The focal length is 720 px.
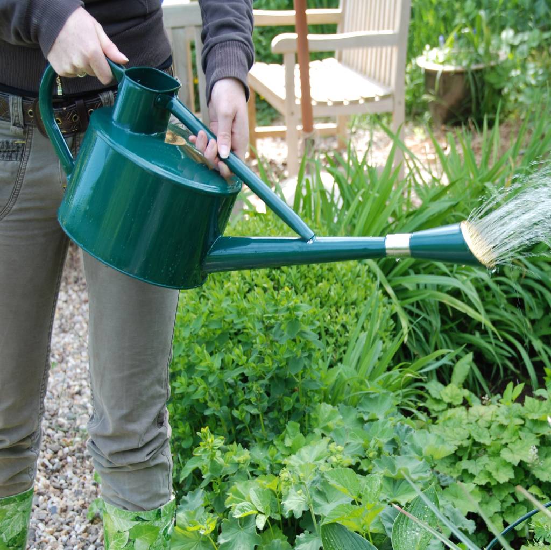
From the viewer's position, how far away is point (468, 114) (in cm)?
523

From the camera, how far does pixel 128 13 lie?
1.25 metres

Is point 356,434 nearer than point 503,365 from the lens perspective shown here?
Yes

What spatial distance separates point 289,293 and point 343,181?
110cm

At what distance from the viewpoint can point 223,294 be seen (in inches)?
79.3

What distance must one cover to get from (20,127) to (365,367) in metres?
1.16

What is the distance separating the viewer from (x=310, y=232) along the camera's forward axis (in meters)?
1.10

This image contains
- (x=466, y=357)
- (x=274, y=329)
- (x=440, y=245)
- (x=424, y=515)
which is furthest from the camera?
(x=466, y=357)

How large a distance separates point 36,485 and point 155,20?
1.45m

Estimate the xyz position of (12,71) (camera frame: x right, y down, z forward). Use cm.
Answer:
(-45, -35, 122)

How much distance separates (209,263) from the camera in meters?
1.17

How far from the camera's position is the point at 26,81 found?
1.23 m

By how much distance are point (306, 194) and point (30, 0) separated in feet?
5.51

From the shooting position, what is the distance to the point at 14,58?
122 cm

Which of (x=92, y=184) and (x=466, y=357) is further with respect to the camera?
(x=466, y=357)

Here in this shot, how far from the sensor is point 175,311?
1.35 m

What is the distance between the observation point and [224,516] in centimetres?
163

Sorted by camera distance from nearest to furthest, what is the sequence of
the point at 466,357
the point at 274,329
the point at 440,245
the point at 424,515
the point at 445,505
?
1. the point at 440,245
2. the point at 424,515
3. the point at 445,505
4. the point at 274,329
5. the point at 466,357

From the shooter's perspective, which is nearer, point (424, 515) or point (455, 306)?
point (424, 515)

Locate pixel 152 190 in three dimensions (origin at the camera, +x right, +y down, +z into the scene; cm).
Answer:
(-18, -13, 107)

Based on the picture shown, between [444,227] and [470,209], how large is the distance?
1674 mm

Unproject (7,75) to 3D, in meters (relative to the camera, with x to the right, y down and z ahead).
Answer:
(-0.46, -0.34, 1.23)

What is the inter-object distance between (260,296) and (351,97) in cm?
212
